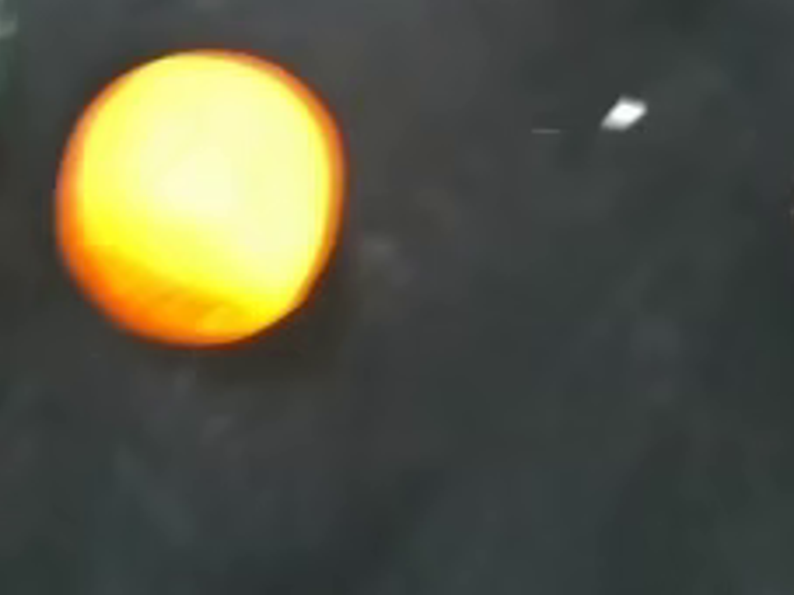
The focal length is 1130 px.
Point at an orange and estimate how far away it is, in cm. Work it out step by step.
Location: (204, 173)
Edge pixels: (199, 54), (199, 344)
Size in the image = 344 − 54 = 290 px
Physical size ≈ 7.5 cm
Distance = focal length × physical size ÷ size in the image = 1130 × 7.5 ÷ 290 = 29.2 cm
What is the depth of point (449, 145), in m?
0.391
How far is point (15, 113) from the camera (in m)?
0.336
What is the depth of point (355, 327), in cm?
34.6
